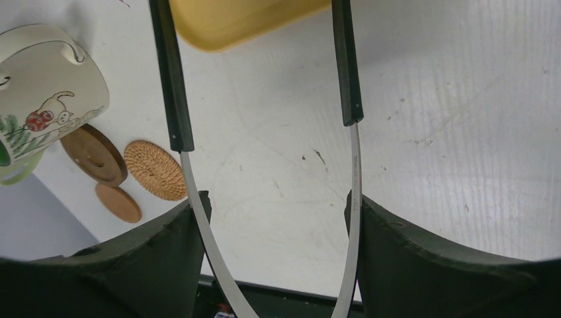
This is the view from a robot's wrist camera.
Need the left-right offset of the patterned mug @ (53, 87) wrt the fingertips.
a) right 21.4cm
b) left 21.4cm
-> b)
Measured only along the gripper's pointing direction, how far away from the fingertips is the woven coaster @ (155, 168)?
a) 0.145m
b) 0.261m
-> a)
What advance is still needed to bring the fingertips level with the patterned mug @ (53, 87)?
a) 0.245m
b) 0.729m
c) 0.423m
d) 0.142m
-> d)
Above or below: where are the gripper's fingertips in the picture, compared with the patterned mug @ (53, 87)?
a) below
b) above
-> a)
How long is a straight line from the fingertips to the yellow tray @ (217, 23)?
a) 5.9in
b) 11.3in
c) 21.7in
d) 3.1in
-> a)
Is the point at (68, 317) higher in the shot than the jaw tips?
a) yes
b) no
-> b)
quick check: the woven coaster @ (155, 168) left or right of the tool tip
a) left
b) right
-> a)
